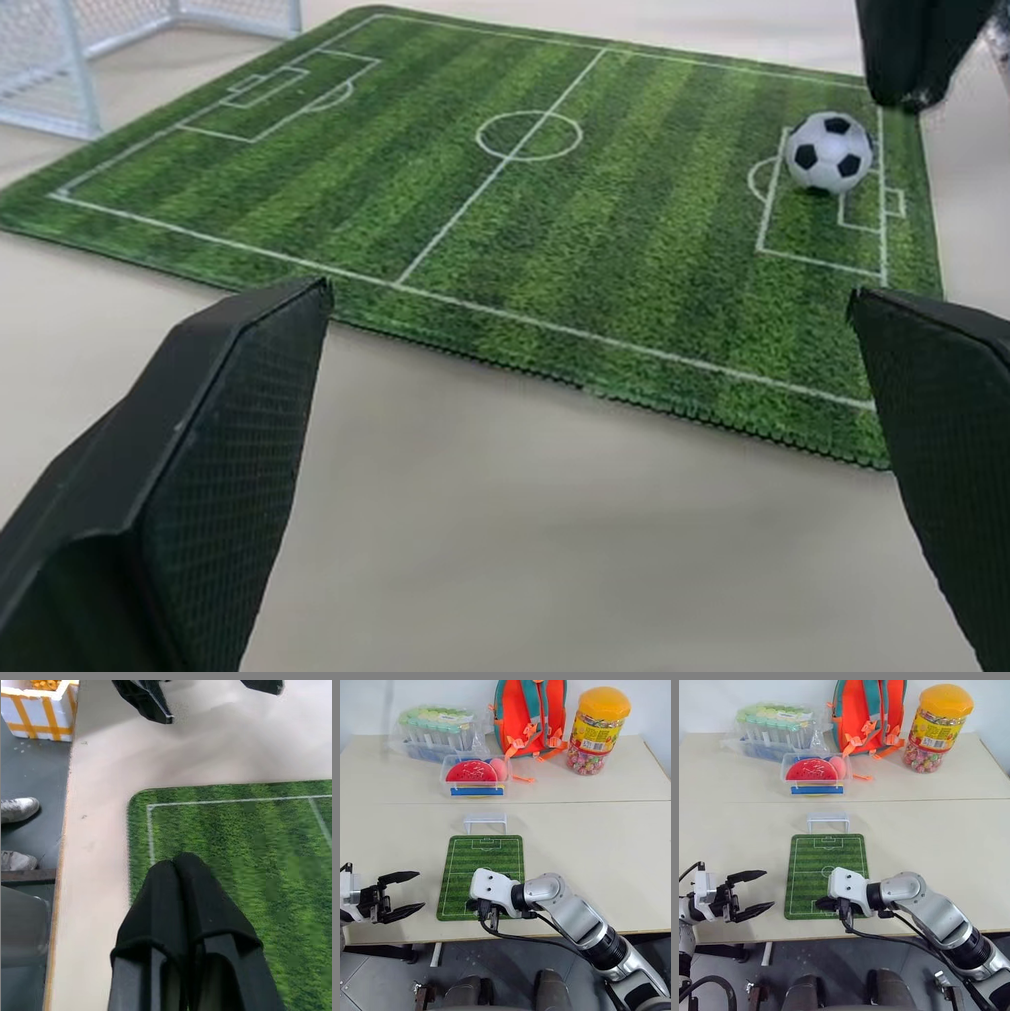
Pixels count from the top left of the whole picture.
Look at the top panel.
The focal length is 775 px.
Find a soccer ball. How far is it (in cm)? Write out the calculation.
Location: (824, 151)
Endpoints: (786, 137), (870, 166)
Apparent size = sqrt((870 - 786)^2 + (166 - 137)^2) = 89 px
Physical size ≈ 2.3 cm
Depth = focal length * physical size / apparent size = 775 * 2.3 / 89 = 20.0 cm
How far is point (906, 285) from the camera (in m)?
0.179
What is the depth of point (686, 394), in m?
0.147
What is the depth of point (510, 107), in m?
0.257
